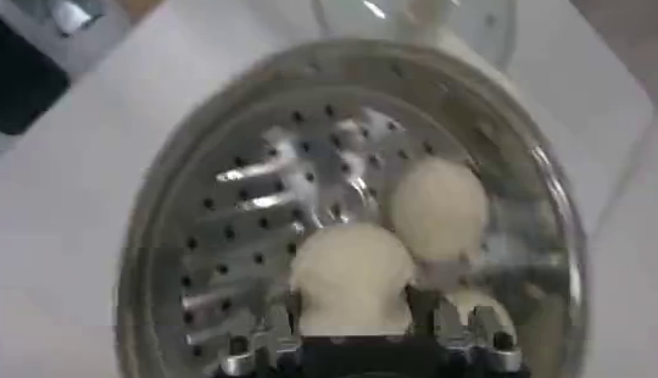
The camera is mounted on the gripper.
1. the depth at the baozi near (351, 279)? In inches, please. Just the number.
7.5
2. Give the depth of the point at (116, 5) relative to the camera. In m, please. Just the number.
0.905
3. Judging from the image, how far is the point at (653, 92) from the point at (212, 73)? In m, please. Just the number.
0.696
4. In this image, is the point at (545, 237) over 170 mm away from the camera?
Yes.
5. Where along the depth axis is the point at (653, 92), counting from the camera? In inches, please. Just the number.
25.4
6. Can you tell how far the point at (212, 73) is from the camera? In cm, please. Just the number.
43.4
